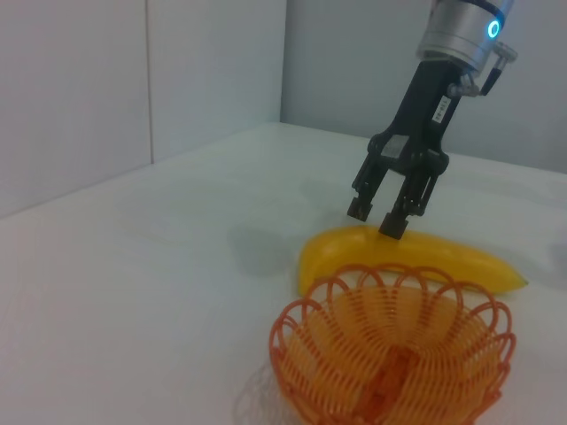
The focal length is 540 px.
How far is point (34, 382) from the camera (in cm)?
32.5
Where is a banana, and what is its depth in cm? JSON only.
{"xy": [443, 257], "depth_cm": 46.2}
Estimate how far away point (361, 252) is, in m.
0.470
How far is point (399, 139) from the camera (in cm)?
45.9
